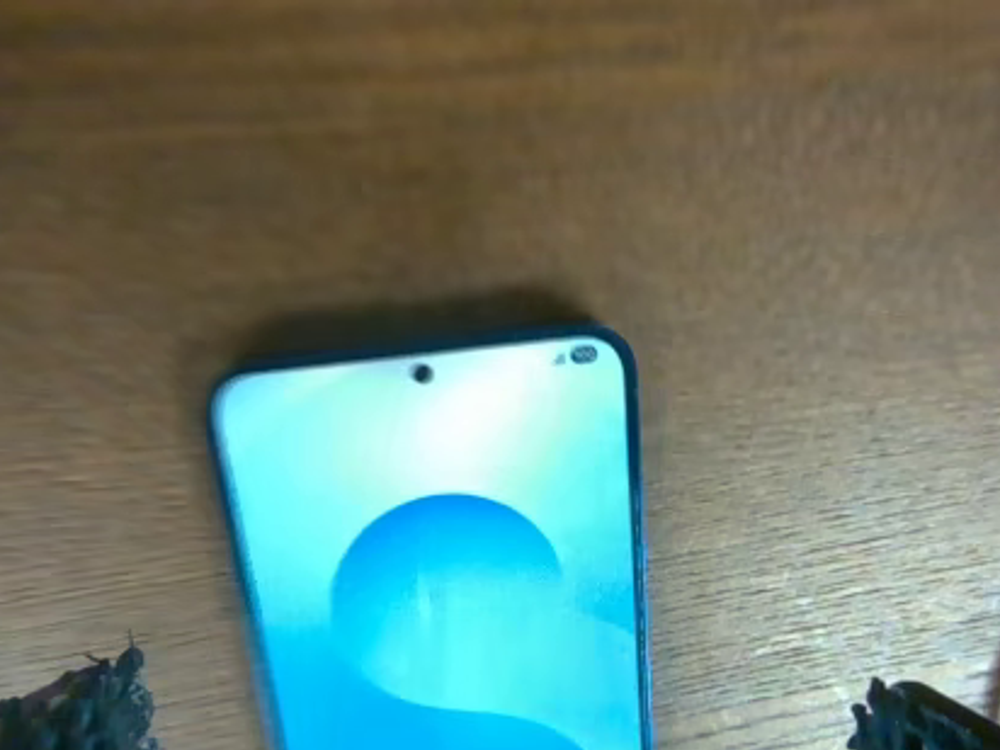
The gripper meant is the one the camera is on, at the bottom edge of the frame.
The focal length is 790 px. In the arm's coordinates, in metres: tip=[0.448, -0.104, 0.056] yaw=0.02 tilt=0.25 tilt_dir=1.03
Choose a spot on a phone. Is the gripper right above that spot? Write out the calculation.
Phone: at (433, 464)
Going straight down, the gripper lands at: (474, 553)
Offset right in the picture ~ -0.008 m
Offset up in the picture ~ 0.018 m
Picture right, in the arm's axes = (cos(yaw), sin(yaw)) = (cos(0.02), sin(0.02)) = (1.000, 0.020)
Picture up, in the arm's axes = (-sin(yaw), cos(yaw)) = (-0.020, 1.000)
Move = offset right * picture right + offset up * picture up = -0.008 * (1.000, 0.020) + 0.018 * (-0.020, 1.000) = (-0.008, 0.018) m
New position = tip + move = (0.448, -0.104) + (-0.008, 0.018) = (0.440, -0.086) m
Distance to move = sqrt((-0.008)**2 + 0.018**2) = 0.01970 m
Lined up (within 0.02 m)? 0.01970 < 0.02, so yes
